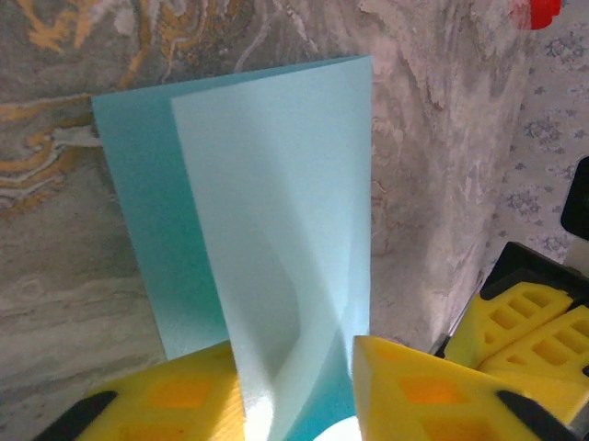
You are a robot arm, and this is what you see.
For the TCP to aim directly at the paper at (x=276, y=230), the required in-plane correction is 0.007 meters left and 0.033 meters up.
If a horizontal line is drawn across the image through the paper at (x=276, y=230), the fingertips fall below it.
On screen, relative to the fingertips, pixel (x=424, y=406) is lower.
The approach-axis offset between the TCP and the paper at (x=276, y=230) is 0.007 meters.
